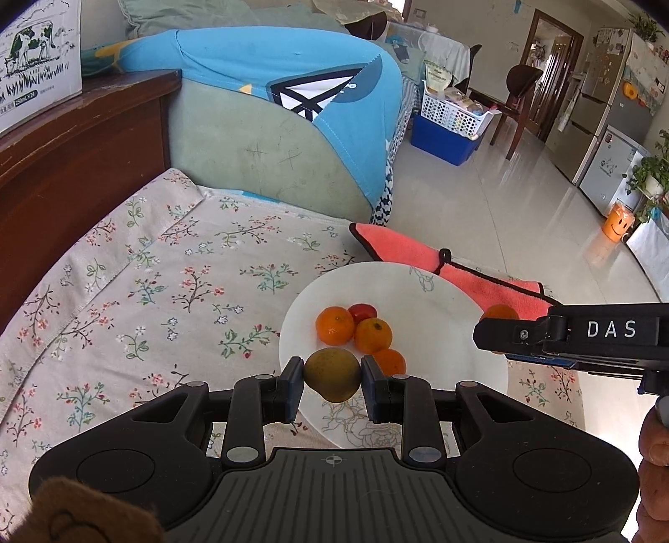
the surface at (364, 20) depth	1.34 m
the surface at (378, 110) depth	0.31 m
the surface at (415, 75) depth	1.41 m
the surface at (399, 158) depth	1.45 m
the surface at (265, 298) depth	0.29 m
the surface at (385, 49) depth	1.38 m
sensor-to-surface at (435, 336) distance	0.28 m
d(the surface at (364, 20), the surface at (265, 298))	1.94 m
